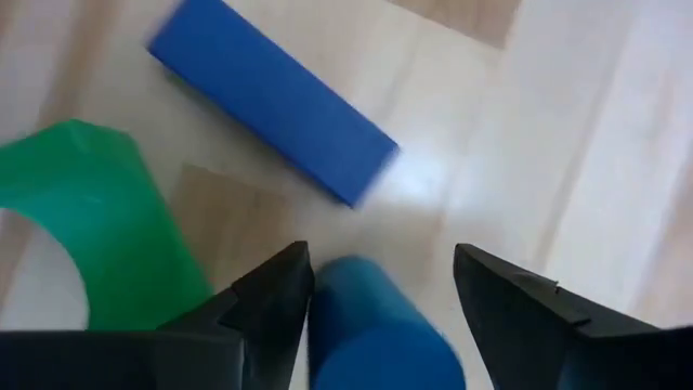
- my fingertips and the upright blue cylinder seen at <373, 336>, less than 2 centimetres apart?
- no
